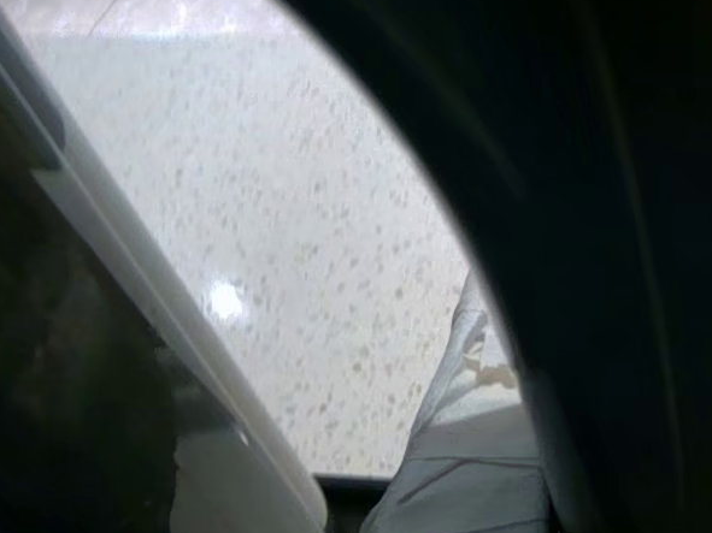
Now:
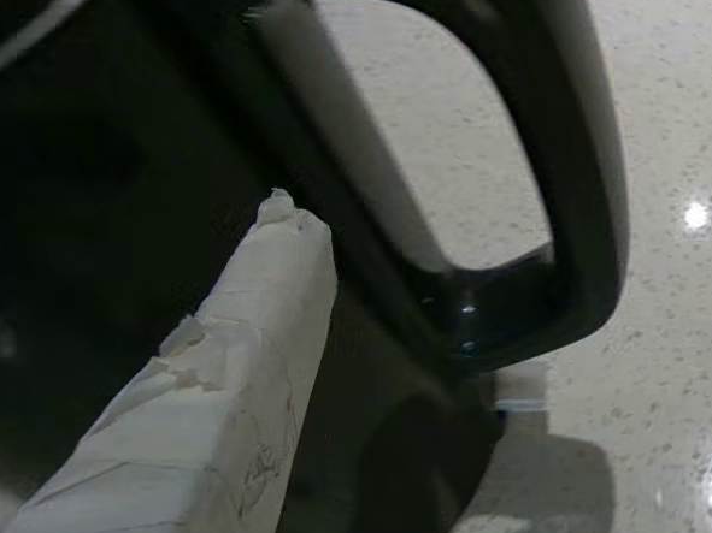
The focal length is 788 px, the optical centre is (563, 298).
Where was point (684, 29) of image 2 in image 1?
out of view
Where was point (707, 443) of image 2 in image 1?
out of view
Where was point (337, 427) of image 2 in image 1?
out of view
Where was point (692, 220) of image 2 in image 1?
out of view
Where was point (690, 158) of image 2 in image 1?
out of view
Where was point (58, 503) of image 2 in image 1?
on the gripper
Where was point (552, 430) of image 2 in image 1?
out of view
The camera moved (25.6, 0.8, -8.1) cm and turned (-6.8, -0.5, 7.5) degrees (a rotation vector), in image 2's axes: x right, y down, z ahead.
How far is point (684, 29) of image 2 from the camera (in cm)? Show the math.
Same point in image 1: out of view, so can't triangulate
Depth by eye ≈ 38.4 cm
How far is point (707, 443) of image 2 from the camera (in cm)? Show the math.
Same point in image 1: out of view, so can't triangulate
Depth by eye ≈ 27.4 cm
